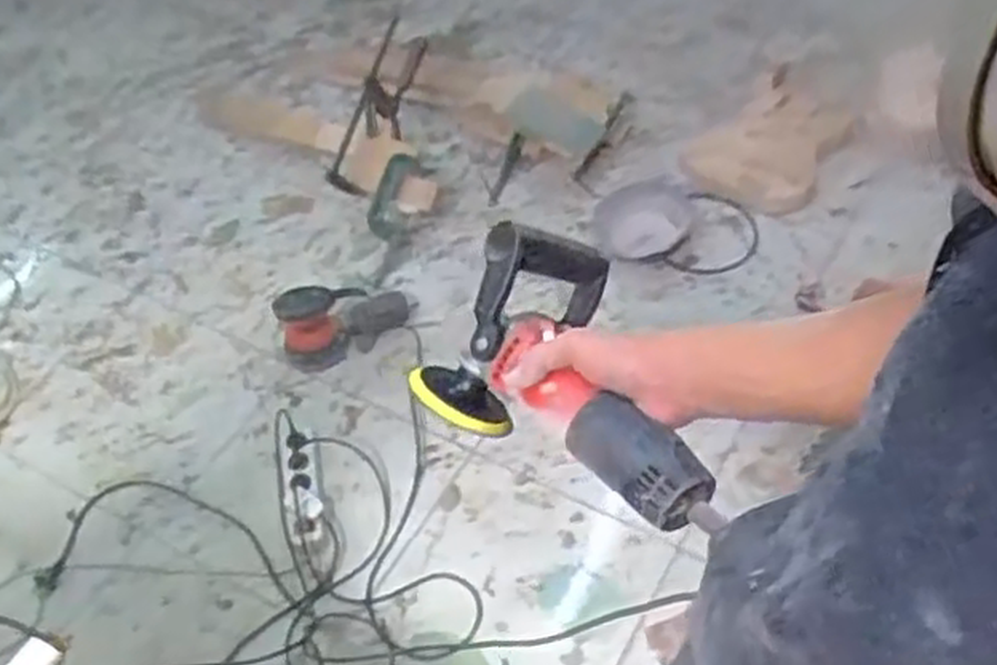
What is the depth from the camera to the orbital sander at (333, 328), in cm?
168.4
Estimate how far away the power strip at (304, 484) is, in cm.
159.5
